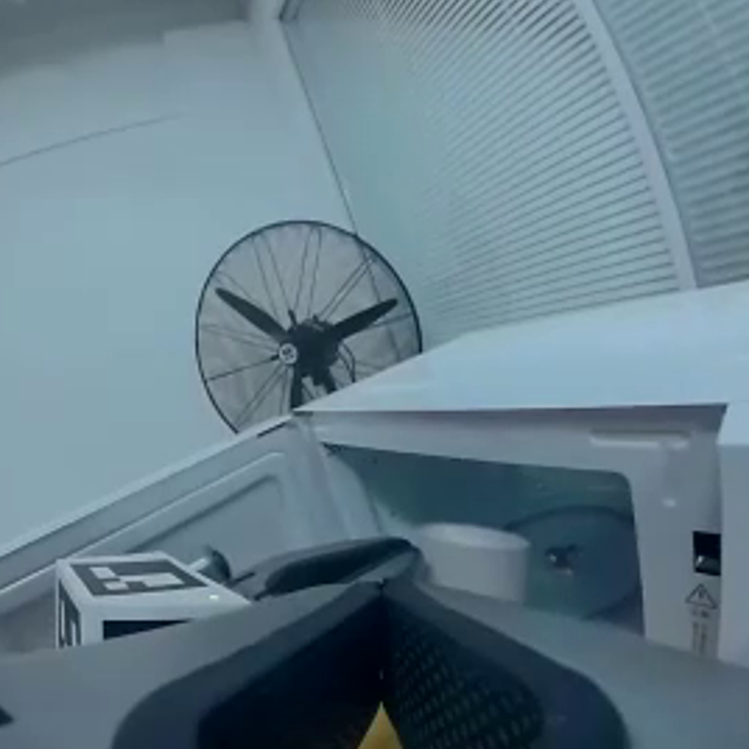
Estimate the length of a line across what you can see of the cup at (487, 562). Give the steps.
True size ≈ 7.0 cm
Edge pixels: (417, 548), (527, 570)
Apparent size = sqrt((527 - 417)^2 + (570 - 548)^2) = 112 px
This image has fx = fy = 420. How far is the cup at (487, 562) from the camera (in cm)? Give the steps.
Depth = focal length * true size / apparent size = 420 * 7.0 / 112 = 26.2 cm
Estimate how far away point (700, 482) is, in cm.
13.5
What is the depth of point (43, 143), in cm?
127.1
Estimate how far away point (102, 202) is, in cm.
136.3
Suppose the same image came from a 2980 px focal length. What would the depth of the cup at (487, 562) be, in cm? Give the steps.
Depth = focal length * true size / apparent size = 2980 * 7.0 / 112 = 186.2 cm
